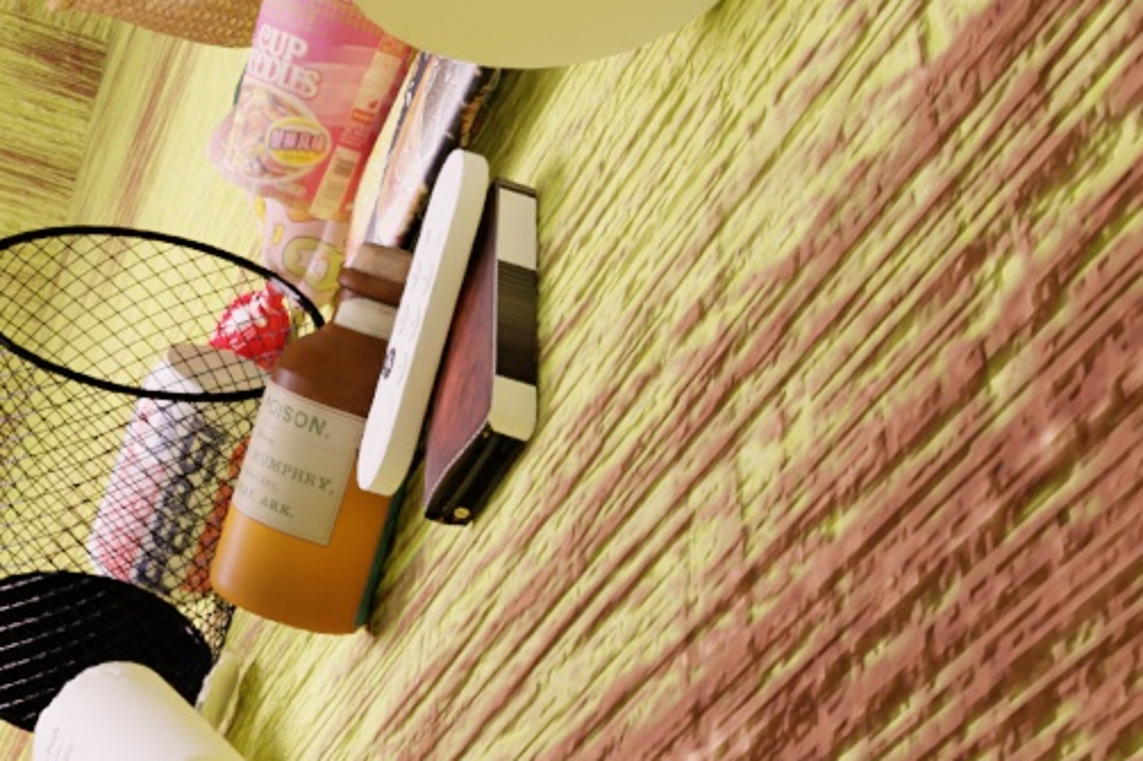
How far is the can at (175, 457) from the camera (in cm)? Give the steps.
Edge pixels: (210, 345), (137, 586)
Physical size ≈ 14.3 cm
Size in the image = √((210 - 137)² + (586 - 345)²) = 252 px
Focal length ≈ 2090 px
Distance = focal length · physical size / size in the image = 2090 · 14.3 / 252 = 118.6 cm
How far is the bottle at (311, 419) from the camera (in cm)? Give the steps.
Edge pixels: (393, 247), (281, 625)
Physical size ≈ 16.4 cm
Size in the image = √((393 - 281)² + (625 - 247)²) = 394 px
Distance = focal length · physical size / size in the image = 2090 · 16.4 / 394 = 87.0 cm
